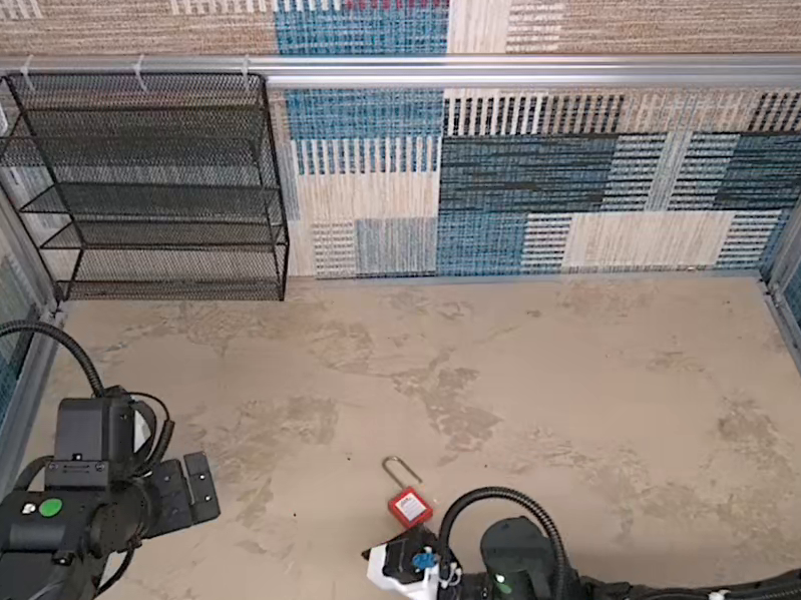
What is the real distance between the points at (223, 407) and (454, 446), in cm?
33.2
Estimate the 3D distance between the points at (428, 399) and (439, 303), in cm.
19.4
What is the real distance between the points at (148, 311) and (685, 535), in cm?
84.6
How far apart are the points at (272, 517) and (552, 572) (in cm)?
44.4
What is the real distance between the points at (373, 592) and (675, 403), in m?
0.609
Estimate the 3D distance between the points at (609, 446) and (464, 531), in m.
0.250
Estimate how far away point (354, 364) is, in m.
1.136
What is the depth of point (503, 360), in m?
1.143
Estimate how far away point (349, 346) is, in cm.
115.4
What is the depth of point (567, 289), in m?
1.235
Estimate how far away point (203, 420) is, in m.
1.070
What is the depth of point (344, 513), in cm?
95.7
